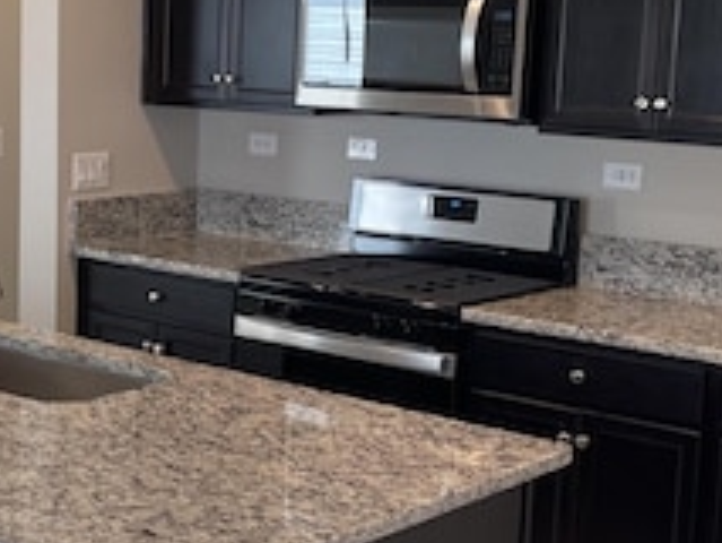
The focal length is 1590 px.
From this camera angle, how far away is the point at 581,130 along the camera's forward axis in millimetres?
4320

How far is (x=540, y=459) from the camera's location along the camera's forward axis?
8.92 ft

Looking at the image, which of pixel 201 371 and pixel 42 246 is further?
pixel 42 246

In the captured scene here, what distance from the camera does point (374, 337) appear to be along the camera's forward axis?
14.1 feet

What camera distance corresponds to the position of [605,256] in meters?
4.62

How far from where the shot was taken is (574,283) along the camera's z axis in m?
4.64

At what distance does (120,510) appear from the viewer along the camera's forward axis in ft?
7.56

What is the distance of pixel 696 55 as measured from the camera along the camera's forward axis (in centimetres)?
409

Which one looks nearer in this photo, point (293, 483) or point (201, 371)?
point (293, 483)

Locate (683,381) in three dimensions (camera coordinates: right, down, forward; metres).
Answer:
(0.74, 0.26, 3.89)

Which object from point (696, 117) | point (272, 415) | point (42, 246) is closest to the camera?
point (272, 415)

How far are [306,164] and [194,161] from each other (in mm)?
451

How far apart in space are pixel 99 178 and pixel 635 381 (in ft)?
6.24

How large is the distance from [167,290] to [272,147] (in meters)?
0.73

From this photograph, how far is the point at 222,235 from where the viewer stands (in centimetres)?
534

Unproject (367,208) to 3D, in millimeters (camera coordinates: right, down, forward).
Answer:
(16, -195, 4995)

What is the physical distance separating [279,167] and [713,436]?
1.90m

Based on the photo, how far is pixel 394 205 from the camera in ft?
16.2

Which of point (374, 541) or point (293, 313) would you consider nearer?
point (374, 541)

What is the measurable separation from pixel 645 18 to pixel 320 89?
1002 mm

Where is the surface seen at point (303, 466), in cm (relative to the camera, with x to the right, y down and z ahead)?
(-9, 31, 258)

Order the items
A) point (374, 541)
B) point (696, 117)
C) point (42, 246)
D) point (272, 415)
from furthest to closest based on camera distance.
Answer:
point (42, 246) → point (696, 117) → point (272, 415) → point (374, 541)

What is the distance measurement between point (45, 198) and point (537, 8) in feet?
5.33
